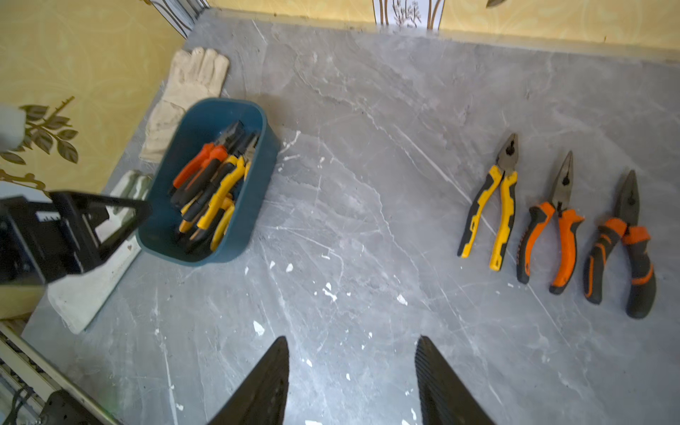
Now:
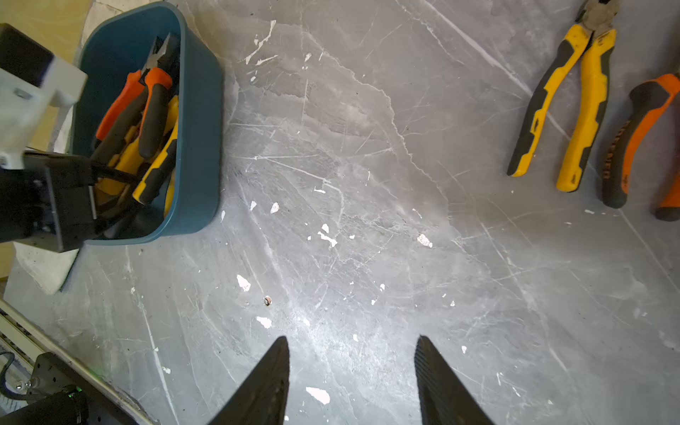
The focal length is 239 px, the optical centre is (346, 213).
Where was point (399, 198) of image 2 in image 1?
[384, 267]
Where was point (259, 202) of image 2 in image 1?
[277, 262]
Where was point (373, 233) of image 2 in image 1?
[365, 292]
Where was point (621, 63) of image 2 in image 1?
[523, 189]
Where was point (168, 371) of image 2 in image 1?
[181, 408]
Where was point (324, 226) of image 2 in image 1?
[328, 285]
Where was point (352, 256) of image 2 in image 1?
[348, 310]
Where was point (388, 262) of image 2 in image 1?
[375, 315]
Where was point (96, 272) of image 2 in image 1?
[123, 313]
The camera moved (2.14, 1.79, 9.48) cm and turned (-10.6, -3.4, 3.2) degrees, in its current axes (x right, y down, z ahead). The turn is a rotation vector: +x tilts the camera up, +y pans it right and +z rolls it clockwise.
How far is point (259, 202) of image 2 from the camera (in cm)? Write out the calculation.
Match in image 1: (277, 262)
Lens distortion: small
With the camera's turn undone = (277, 262) rotated by (10.6, 3.4, -3.2) degrees = (295, 220)
Parallax in x = 295 − 259 = 36 px
Pixels from centre = 295 − 346 = -51 px
Depth = (focal length × move right − pixels from centre × move ahead) ÷ parallax = (239 × 2.14 − (-51) × 9.48) ÷ 36 = (511.46 − (-483.48)) ÷ 36 = 994.94 ÷ 36 = 27.6 cm
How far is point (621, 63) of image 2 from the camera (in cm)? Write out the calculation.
Match in image 1: (523, 189)
Lens distortion: small, but non-square pixels can throw off triangulation
Depth by eye ≈ 20.3 cm
